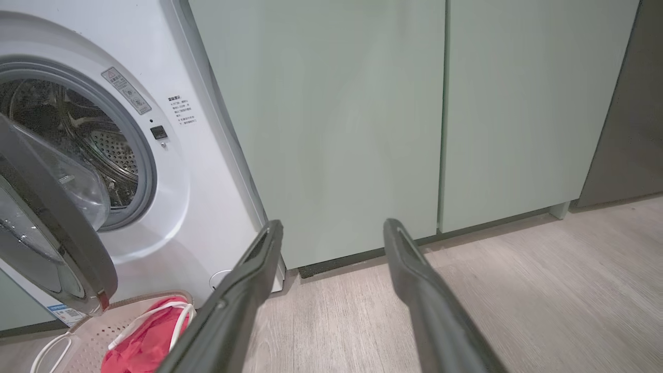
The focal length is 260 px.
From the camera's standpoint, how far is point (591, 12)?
45.3 centimetres

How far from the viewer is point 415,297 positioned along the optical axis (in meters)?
0.07

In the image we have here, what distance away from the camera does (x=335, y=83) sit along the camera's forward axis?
462 mm

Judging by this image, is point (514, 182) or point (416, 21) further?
point (514, 182)

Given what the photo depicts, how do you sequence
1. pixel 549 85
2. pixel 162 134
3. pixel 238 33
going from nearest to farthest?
pixel 238 33, pixel 162 134, pixel 549 85

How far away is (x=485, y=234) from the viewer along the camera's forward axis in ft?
2.57

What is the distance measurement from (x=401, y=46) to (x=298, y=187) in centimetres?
33.4

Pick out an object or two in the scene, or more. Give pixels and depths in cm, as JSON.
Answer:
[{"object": "red clothes", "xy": [145, 341], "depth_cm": 54.0}, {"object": "cream basket", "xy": [87, 331], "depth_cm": 56.4}, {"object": "white washing machine", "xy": [196, 207], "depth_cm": 53.0}]

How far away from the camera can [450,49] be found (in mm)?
461

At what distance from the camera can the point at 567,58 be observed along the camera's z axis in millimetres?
494

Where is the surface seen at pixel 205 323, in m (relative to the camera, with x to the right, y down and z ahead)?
(-0.032, 0.029, 0.063)

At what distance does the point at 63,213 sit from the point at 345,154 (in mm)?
444

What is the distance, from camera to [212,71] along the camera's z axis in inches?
17.18

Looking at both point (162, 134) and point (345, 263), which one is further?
point (345, 263)

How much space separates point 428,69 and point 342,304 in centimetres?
57.1

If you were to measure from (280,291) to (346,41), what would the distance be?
2.089ft

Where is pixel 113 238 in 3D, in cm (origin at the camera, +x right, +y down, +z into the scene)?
(-50.0, 6.9, 56.4)

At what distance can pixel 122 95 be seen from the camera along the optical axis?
42.3 cm
